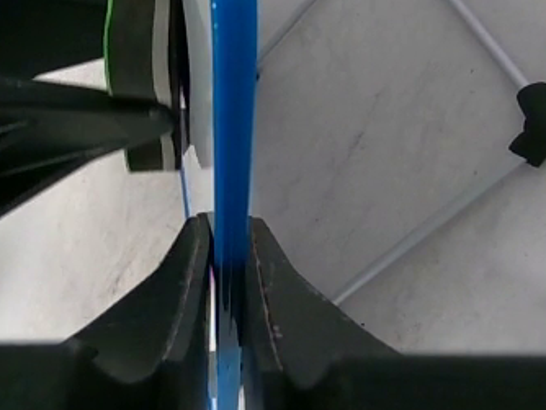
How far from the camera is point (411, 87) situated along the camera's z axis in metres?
0.25

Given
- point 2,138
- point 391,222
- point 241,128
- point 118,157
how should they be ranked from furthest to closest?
point 118,157 → point 391,222 → point 2,138 → point 241,128

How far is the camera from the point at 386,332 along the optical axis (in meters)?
0.22

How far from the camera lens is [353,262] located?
243 mm

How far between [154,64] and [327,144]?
122 mm

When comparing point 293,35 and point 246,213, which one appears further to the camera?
point 293,35

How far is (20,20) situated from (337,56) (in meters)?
0.15

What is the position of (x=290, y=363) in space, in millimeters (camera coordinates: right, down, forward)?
(2, 17, 70)

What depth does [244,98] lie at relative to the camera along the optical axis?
0.309 ft

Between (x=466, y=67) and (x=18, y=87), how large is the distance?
0.15 meters

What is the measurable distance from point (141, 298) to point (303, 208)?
183mm

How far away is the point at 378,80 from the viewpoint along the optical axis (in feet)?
0.86

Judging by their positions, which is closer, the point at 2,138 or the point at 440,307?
the point at 2,138

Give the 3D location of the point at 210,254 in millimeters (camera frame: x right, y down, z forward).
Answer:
(-12, 9, 121)

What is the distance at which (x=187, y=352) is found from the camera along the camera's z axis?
0.07 m

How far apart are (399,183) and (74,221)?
12.04 inches

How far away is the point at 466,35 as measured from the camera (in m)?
0.23

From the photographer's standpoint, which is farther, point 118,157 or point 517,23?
point 118,157

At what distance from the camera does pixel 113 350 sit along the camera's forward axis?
74 mm

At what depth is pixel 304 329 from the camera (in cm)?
8.3

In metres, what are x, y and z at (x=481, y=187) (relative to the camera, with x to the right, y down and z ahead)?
(0.067, -0.006, 0.210)

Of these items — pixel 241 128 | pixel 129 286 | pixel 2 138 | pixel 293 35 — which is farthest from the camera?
pixel 129 286

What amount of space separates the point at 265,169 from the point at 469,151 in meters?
0.11
